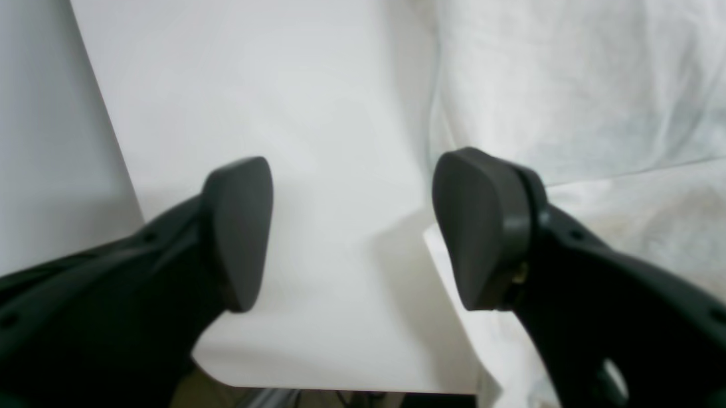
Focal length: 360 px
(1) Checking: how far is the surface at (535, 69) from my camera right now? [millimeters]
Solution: 184 mm
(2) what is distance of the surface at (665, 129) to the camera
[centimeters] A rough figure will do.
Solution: 17 cm
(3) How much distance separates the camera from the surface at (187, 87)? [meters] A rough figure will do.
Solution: 0.26 m
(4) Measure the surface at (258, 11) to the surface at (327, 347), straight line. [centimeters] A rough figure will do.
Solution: 24 cm
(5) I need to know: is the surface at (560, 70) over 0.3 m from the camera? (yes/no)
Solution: No
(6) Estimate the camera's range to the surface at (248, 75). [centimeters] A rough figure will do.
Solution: 24 cm
